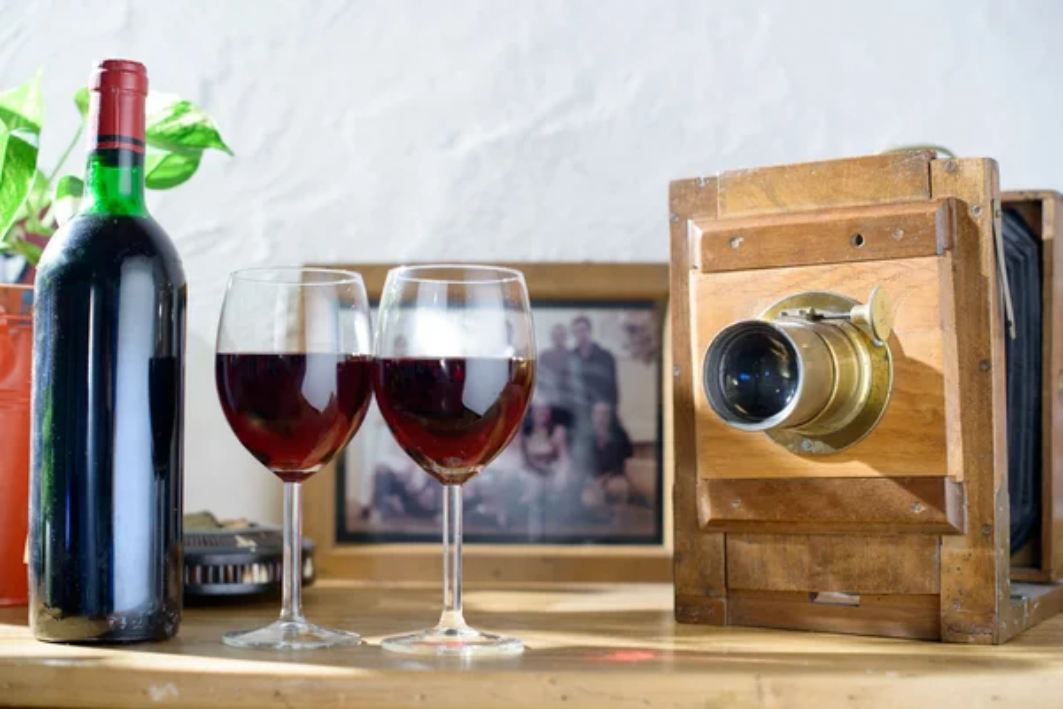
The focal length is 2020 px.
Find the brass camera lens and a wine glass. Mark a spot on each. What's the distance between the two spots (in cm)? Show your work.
Brass camera lens: at (803, 373), depth ≈ 101.1 cm
Wine glass: at (452, 401), depth ≈ 99.0 cm
Offset across the image ≈ 17.5 cm
Depth offset = 101.1 - 99.0 = 2.1 cm
Distance = sqrt(offset across the image^2 + depth offset^2) = sqrt(17.5^2 + 2.1^2) = 17.6 cm
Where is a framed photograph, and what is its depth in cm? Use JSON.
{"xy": [546, 467], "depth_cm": 136.1}
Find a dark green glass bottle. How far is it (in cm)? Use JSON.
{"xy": [110, 396], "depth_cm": 100.0}
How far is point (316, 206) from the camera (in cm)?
142.0
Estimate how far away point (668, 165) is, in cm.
140.7
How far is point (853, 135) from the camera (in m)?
1.40
